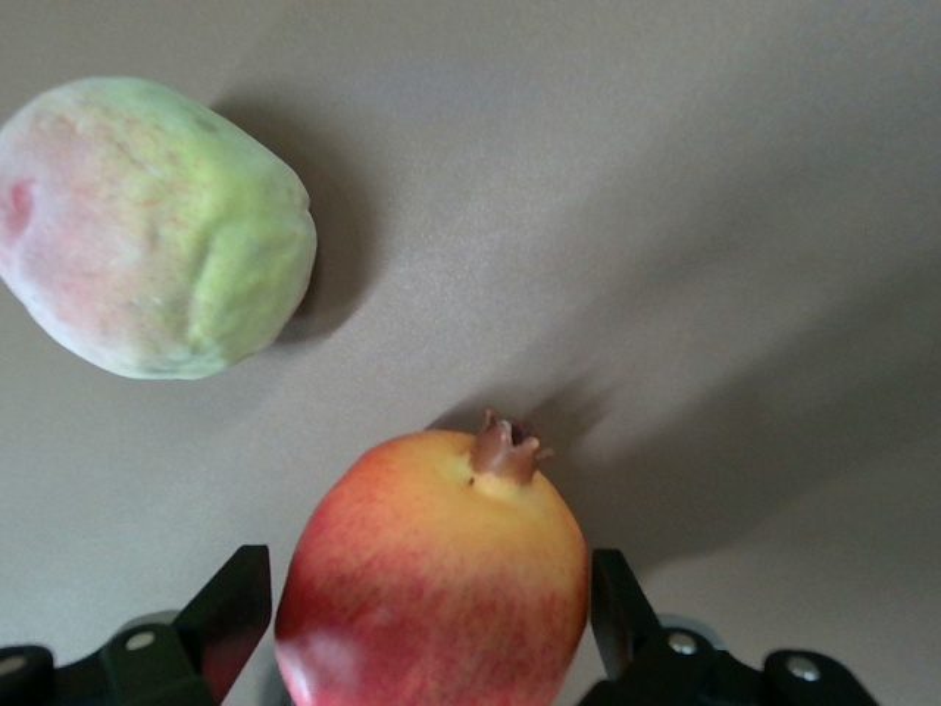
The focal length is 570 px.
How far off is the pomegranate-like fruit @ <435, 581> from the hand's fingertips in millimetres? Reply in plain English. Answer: The gap from the gripper tips to the pomegranate-like fruit @ <435, 581> is around 48 millimeters.
